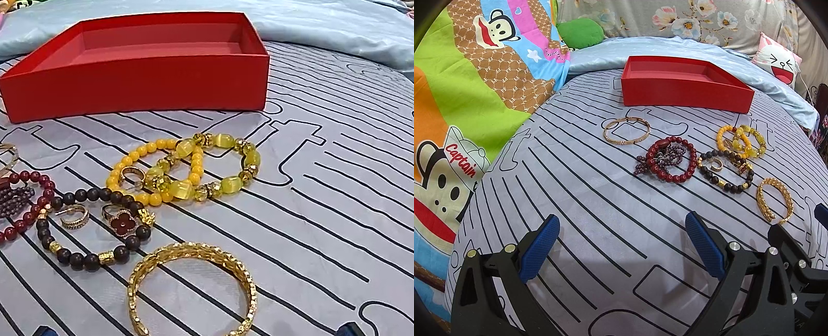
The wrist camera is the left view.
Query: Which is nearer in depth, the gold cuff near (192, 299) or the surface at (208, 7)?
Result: the gold cuff near (192, 299)
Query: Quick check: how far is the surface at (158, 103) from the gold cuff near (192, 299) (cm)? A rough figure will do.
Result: roughly 19 centimetres
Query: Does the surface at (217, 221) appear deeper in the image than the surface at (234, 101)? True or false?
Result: false
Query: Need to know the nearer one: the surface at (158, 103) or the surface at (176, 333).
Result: the surface at (176, 333)
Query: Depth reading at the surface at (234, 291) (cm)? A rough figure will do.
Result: roughly 15 centimetres
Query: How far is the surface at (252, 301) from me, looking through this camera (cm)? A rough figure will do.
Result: roughly 14 centimetres
